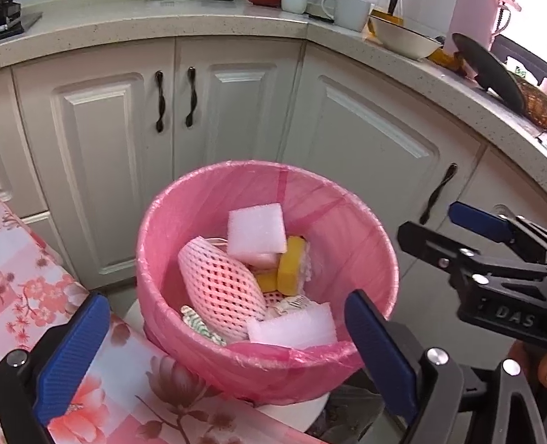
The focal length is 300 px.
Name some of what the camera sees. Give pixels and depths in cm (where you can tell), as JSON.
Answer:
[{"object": "pink net fruit sleeve", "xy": [224, 287]}, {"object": "pink liner", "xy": [268, 380], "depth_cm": 19.2}, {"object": "yellow sponge", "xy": [290, 265], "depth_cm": 34.9}]

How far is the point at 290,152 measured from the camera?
2.569ft

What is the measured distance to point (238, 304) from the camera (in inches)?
12.22

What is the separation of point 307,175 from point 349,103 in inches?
12.57

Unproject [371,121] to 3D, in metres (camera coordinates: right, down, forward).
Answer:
(0.193, -0.189, 0.541)

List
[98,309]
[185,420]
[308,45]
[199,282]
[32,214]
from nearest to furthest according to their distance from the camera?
1. [98,309]
2. [185,420]
3. [199,282]
4. [32,214]
5. [308,45]

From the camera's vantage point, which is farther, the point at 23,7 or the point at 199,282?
the point at 23,7

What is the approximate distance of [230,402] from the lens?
0.216 meters

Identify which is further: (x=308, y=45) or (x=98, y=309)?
(x=308, y=45)

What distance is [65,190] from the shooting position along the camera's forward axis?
1.674 feet

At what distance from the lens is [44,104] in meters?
0.374

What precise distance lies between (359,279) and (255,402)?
0.554 feet

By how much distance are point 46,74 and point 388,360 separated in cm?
55.0

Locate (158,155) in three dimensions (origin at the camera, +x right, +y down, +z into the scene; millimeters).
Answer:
(-240, -141, 599)

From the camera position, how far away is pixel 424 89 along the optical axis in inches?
15.72

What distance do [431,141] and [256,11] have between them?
1.573 ft

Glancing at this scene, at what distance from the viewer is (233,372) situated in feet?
0.624

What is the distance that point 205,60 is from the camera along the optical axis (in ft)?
1.671
